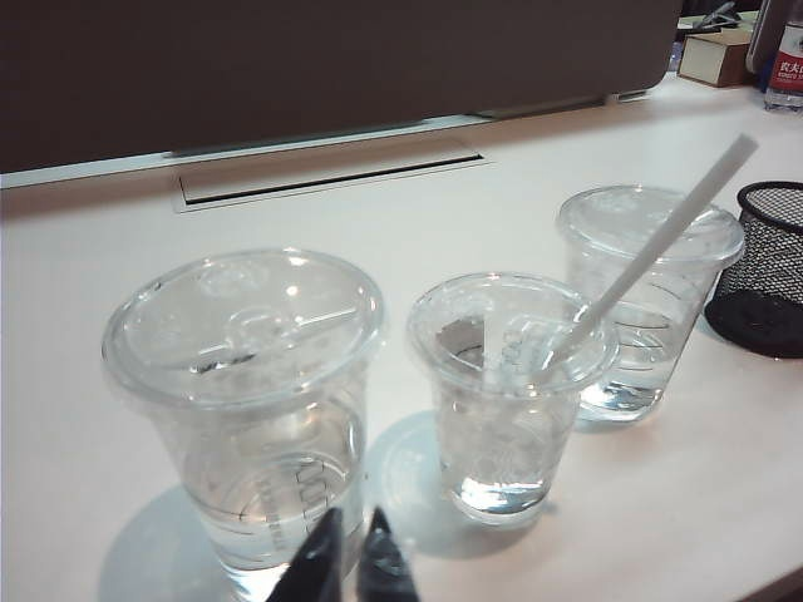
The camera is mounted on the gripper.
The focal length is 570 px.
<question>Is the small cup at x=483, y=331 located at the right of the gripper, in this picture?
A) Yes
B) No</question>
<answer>A</answer>
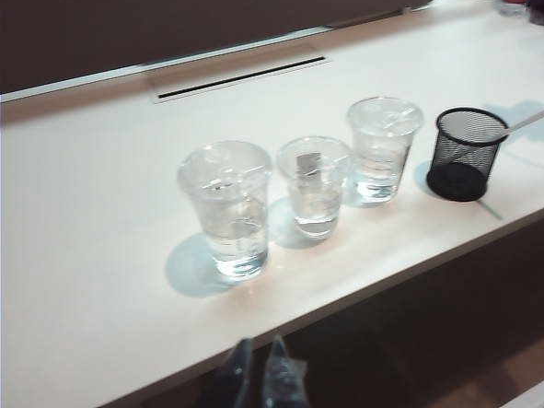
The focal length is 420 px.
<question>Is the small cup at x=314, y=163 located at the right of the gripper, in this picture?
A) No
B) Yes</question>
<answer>B</answer>
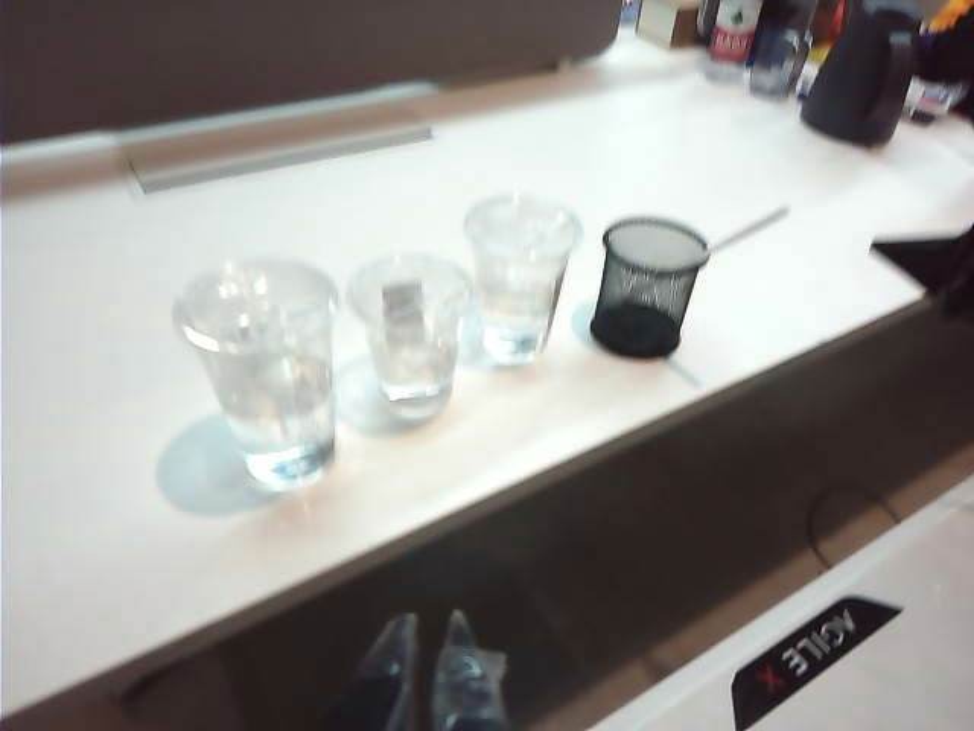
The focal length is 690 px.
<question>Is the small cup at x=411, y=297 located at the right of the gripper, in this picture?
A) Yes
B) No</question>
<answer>B</answer>
